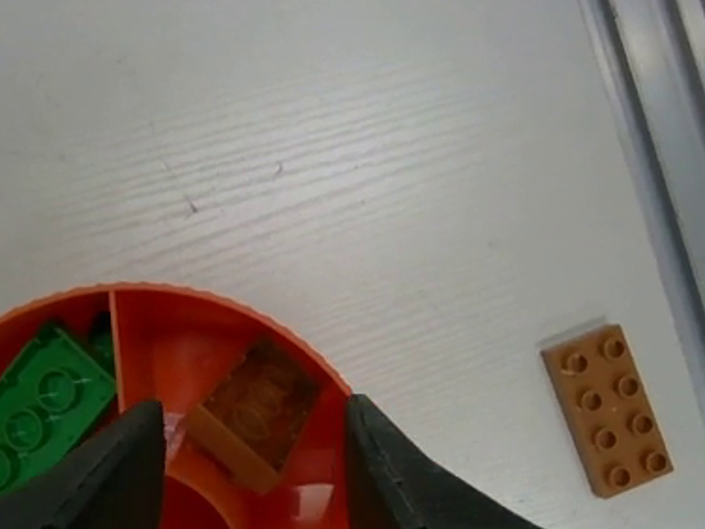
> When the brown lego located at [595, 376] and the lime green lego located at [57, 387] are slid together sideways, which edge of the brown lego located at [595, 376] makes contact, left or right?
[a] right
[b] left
b
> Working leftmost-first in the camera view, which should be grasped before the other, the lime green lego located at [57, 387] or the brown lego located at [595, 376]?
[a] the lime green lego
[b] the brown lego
a
